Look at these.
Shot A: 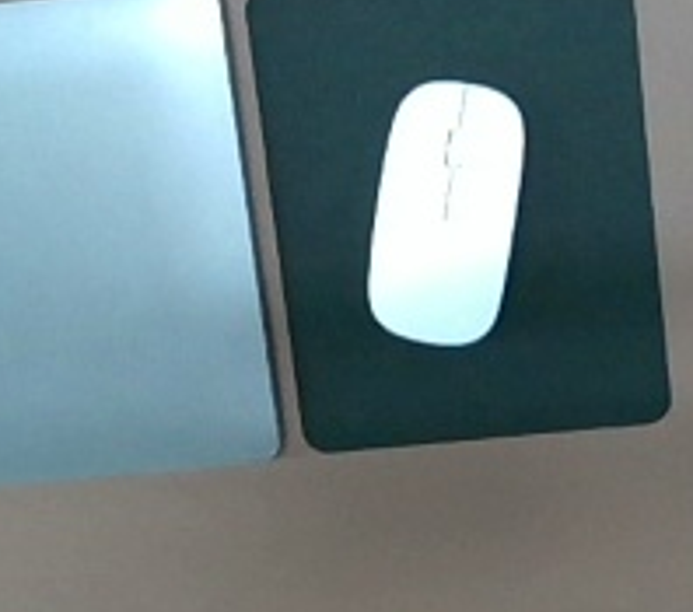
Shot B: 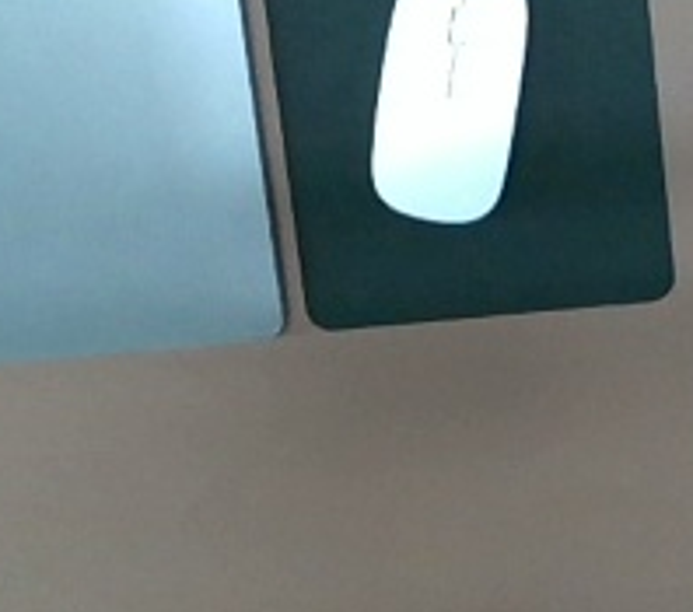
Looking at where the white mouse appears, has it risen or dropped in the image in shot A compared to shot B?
Dropped
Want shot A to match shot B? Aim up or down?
Down
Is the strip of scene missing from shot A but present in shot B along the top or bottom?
Bottom
